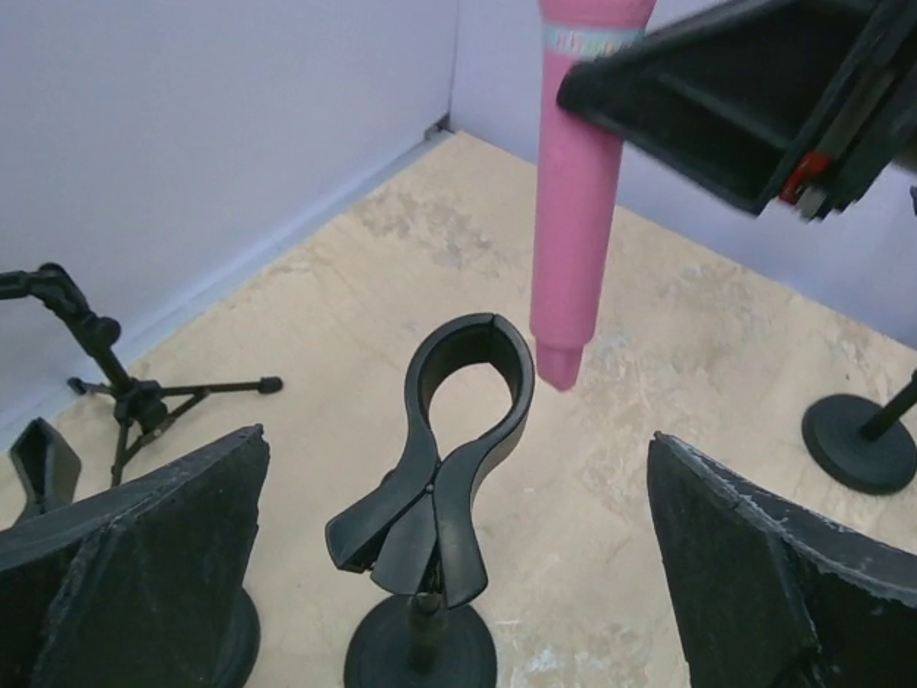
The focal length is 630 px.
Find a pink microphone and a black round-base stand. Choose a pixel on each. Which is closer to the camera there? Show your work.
Pink microphone: pixel (597, 12), depth ≈ 20.4 cm
Black round-base stand: pixel (423, 644), depth ≈ 43.7 cm
Comparison: 20.4 < 43.7
Closer: pink microphone
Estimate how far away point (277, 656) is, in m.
0.452
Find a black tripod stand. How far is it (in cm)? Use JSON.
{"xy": [141, 412], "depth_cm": 50.7}
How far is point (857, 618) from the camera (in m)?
0.066
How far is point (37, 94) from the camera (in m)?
0.445
